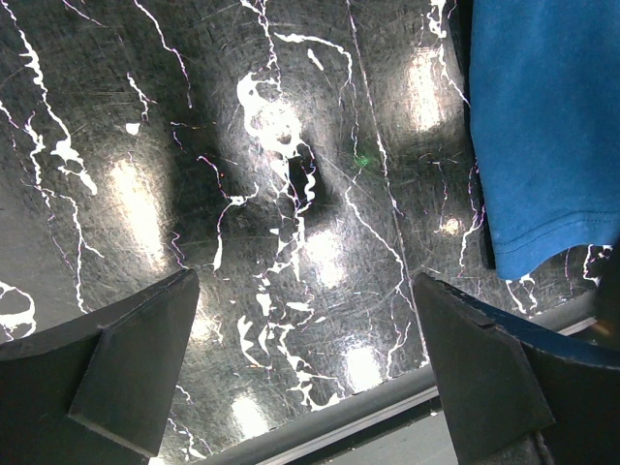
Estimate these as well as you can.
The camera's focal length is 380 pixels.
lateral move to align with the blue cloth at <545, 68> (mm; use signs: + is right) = +126
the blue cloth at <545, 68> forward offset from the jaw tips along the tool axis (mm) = 115
